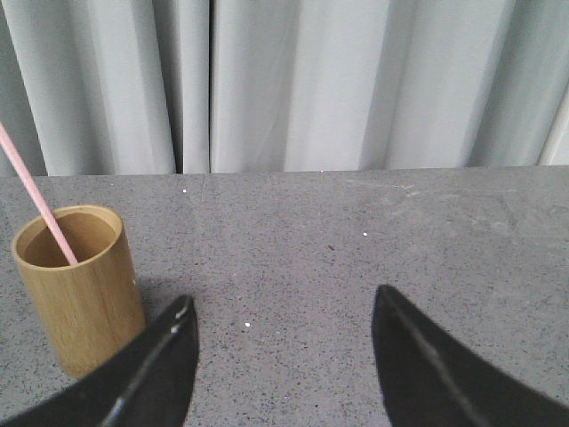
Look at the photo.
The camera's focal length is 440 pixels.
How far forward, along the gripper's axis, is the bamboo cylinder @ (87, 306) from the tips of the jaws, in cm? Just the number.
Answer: 18.1
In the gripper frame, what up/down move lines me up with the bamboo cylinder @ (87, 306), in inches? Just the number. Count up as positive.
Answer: -4.6
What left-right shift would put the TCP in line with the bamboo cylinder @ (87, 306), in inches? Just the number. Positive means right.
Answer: -5.9
